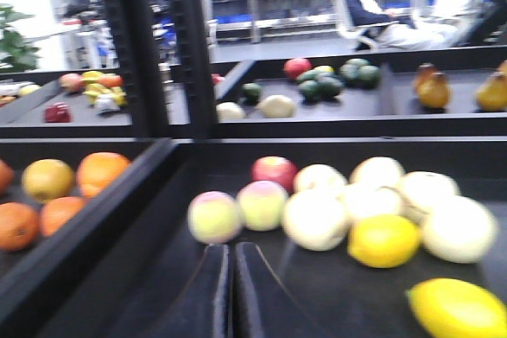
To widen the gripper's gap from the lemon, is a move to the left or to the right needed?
left
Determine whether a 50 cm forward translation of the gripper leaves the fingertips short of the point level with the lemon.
no
